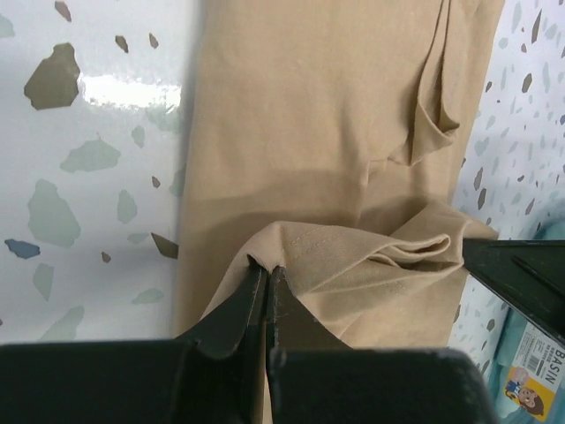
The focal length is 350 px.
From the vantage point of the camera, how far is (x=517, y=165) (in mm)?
344

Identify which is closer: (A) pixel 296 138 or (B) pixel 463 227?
(A) pixel 296 138

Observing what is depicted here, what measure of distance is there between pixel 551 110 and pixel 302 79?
1.083 ft

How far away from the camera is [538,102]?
1.100 feet

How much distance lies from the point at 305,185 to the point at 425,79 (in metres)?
0.106

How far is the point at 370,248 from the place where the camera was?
0.525ft

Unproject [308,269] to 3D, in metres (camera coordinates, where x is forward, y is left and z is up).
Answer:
(0.158, -0.009, -0.025)

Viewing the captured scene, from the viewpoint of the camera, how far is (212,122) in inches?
5.88

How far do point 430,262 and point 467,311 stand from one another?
20.6 centimetres

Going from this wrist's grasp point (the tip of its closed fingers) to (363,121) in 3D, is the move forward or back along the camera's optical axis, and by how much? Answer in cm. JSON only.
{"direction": "forward", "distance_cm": 4.5}

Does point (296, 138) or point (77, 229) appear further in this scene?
point (296, 138)

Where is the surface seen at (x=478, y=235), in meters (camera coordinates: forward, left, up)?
(0.230, -0.128, -0.014)

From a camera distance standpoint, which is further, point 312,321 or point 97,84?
point 97,84

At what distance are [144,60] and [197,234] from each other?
76 millimetres

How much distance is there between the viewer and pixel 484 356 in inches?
16.54

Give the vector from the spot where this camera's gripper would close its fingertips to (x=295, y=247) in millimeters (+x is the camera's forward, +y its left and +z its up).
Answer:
(9, -11, 9)

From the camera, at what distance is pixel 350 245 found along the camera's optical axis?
162mm

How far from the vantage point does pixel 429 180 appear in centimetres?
24.3

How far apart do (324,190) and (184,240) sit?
0.262 ft

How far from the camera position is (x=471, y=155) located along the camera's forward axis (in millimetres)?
289

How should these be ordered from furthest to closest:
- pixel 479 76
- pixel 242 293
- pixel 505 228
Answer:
pixel 505 228, pixel 479 76, pixel 242 293

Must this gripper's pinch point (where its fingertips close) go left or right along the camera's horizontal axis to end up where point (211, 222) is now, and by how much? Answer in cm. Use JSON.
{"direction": "left", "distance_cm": 2.8}

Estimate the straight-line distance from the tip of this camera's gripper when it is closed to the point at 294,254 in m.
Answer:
0.016

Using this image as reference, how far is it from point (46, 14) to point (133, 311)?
0.121 metres

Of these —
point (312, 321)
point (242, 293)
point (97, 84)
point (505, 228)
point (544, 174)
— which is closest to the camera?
point (312, 321)

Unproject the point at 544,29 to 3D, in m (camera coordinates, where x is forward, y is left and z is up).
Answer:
(0.306, -0.230, 0.166)

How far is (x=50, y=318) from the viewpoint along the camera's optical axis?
0.458 feet
